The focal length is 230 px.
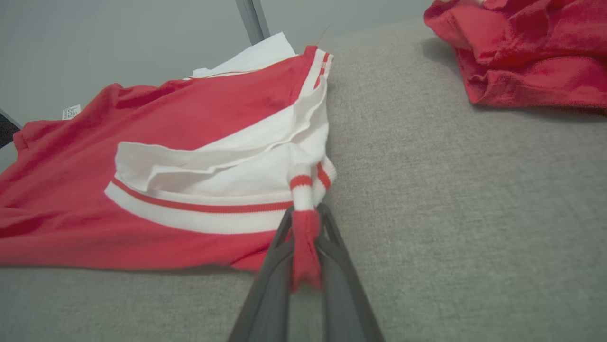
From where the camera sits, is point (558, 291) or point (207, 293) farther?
point (207, 293)

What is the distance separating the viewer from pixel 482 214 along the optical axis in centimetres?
10.6

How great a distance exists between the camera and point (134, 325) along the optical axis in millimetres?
115

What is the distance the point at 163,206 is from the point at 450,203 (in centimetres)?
15.3

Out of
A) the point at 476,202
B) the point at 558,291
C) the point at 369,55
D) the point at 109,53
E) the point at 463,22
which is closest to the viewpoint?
the point at 558,291

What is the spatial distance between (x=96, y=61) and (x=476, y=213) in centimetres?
97.4

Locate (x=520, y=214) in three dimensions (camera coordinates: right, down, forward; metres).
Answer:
(0.098, 0.011, 0.102)

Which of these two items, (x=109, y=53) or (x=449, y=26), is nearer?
(x=449, y=26)

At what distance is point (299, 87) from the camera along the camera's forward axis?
0.188 meters

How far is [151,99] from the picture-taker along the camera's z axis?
236 mm

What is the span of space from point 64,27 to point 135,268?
87.7 centimetres

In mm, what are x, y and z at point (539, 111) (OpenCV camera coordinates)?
(143, -47, 134)

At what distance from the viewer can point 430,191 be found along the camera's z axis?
0.118 meters

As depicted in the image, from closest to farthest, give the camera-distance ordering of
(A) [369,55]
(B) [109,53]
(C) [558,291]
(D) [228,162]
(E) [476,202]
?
(C) [558,291] → (E) [476,202] → (D) [228,162] → (A) [369,55] → (B) [109,53]

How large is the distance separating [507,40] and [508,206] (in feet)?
0.351

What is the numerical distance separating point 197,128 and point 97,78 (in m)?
0.824

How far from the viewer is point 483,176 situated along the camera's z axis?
0.117 meters

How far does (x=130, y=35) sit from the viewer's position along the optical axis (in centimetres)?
61.7

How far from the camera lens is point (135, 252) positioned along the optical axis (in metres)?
0.132

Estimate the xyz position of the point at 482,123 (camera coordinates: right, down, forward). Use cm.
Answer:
(10.8, -4.0, 13.8)

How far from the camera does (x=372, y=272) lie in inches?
4.05

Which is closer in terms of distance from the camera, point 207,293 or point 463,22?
point 207,293

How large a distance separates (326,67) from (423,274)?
0.180 m
